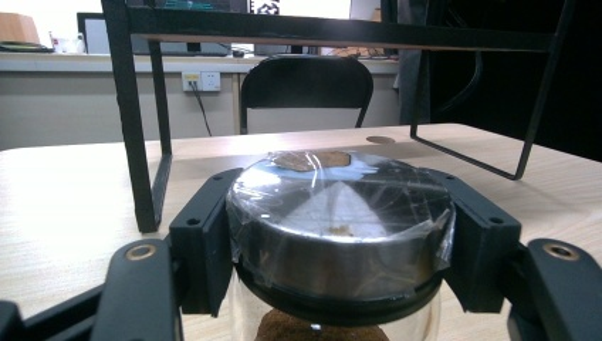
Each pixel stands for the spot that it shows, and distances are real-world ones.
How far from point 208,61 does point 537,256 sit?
5.018ft

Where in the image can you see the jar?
(340, 235)

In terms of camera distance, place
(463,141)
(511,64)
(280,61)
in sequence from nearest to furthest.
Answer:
(463,141) < (280,61) < (511,64)

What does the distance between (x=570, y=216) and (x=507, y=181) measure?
0.297 feet

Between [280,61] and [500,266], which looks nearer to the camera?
[500,266]

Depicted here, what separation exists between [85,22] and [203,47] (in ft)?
2.551

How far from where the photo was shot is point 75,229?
244 mm

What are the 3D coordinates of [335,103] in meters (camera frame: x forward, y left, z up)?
(1.011, -0.115, 0.222)

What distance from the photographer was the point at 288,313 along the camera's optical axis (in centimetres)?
6.7

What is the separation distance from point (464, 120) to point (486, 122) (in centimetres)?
9.2

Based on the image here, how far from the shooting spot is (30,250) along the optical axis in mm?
216

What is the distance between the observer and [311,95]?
0.972 m

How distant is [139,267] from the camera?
0.202 feet

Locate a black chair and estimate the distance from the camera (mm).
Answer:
(305,91), 958 mm

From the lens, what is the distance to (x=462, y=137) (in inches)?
22.82

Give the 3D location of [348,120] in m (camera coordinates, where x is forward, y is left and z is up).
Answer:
(1.659, -0.257, 0.273)

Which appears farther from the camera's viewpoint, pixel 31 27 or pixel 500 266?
pixel 31 27

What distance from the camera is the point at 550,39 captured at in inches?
12.79

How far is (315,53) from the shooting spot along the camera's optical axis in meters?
1.939
